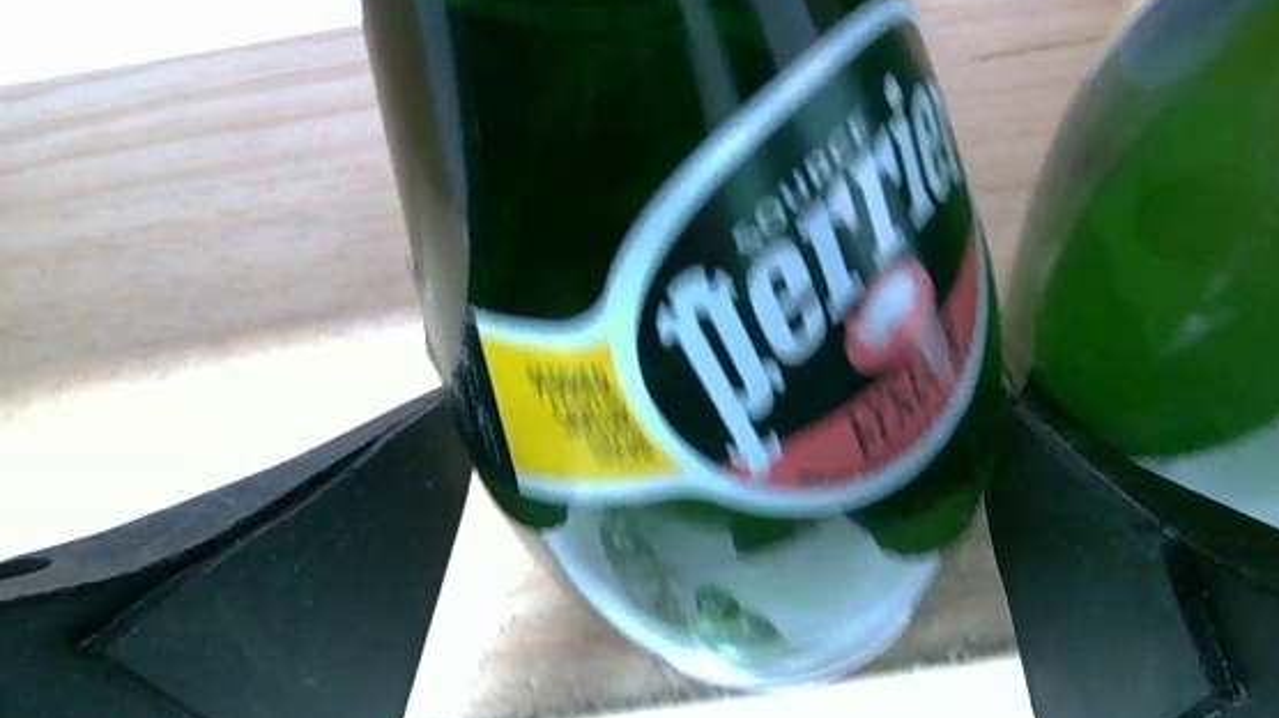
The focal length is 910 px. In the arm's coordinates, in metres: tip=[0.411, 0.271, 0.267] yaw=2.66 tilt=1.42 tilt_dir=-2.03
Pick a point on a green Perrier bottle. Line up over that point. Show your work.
Green Perrier bottle: at (691, 100)
Where the gripper would land: (722, 413)
Error right in the picture ≈ 0.009 m, after correcting for the viewing angle (in raw pixels, the point is left of the landing spot)
Error up in the picture ≈ -0.002 m
Picture right, in the arm's axes = (cos(yaw), sin(yaw)) = (cos(2.66), sin(2.66)) = (-0.886, 0.463)
Picture up, in the arm's axes = (-sin(yaw), cos(yaw)) = (-0.463, -0.886)
Move = error right * picture right + error up * picture up = 0.009 * (-0.886, 0.463) + (-0.002) * (-0.463, -0.886) = (-0.007, 0.006) m
New position = tip + move = (0.411, 0.271) + (-0.007, 0.006) = (0.404, 0.277) m
Length of the move = sqrt((-0.007)^2 + 0.006^2) = 0.009 m
Lined up already (within 0.02 m)? 0.009 < 0.02, so yes
